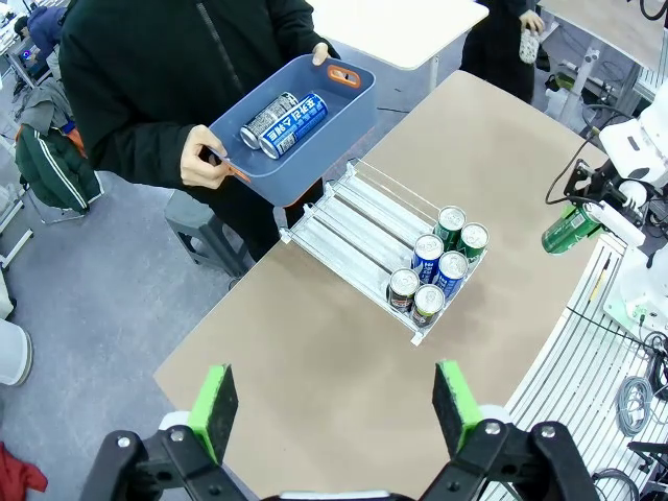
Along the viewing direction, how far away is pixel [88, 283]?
Seen from the camera, pixel [88, 283] lies at a depth of 1.876 m.
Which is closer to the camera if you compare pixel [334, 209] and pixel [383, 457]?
Depth-wise, of pixel [334, 209] and pixel [383, 457], the nearer is pixel [383, 457].
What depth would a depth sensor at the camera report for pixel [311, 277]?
Pixel [311, 277] has a depth from the camera of 0.798 m.
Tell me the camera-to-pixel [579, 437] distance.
From where the picture was taken, pixel [579, 437] is about 0.689 m away.
